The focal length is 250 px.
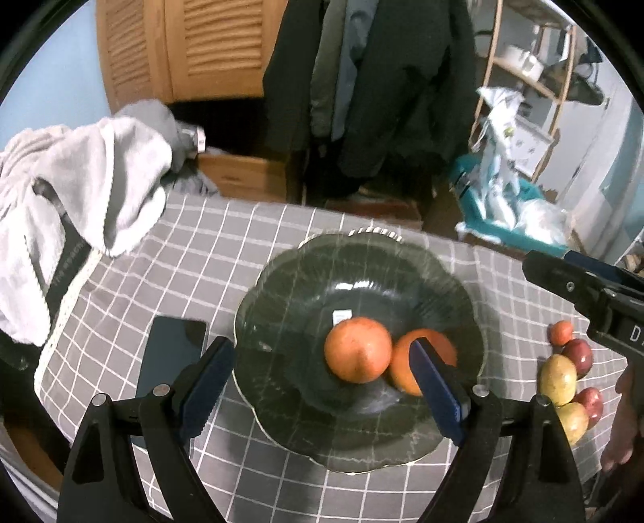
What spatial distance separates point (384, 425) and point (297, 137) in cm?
53.9

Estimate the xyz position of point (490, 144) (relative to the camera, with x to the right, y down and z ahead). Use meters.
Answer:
(0.379, -0.283, 0.399)

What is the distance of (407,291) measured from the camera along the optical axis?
0.922 ft

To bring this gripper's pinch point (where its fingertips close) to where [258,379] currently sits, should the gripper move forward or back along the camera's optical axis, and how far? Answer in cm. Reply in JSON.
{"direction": "forward", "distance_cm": 7.0}

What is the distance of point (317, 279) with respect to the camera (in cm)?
27.3

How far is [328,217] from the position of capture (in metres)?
0.331

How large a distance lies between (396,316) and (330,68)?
1.468 feet

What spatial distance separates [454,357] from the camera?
197 mm

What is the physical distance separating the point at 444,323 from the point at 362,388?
111 millimetres

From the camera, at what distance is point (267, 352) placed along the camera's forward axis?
22.2 cm

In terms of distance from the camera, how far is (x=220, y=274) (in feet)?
0.953

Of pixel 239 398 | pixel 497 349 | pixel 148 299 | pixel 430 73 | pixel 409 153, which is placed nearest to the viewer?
pixel 239 398

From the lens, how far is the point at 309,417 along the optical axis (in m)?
0.200

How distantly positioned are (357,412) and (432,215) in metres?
0.570

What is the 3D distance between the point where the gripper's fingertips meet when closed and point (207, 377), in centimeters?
6.8

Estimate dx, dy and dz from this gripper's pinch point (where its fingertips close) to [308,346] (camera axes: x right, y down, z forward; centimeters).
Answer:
(-1.1, 4.3, 11.4)

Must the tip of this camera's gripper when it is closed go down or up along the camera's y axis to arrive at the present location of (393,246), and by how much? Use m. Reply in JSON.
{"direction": "up", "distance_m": 0.062}

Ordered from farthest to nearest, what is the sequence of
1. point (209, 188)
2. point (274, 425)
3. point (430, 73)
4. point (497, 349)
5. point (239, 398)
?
1. point (209, 188)
2. point (430, 73)
3. point (497, 349)
4. point (239, 398)
5. point (274, 425)

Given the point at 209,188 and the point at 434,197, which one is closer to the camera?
the point at 434,197

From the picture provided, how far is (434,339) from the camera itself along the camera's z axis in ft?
0.677

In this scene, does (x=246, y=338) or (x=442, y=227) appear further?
(x=442, y=227)

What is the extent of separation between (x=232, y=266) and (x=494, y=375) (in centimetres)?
34.7

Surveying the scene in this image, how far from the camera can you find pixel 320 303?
27.1 centimetres

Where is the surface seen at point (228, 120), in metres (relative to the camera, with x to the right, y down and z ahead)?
(-0.331, -0.542, 0.720)

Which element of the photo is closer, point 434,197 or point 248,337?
point 248,337

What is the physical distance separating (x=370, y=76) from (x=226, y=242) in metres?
0.371

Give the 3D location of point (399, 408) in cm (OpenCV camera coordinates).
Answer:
(8.0, 13.8, 21.2)
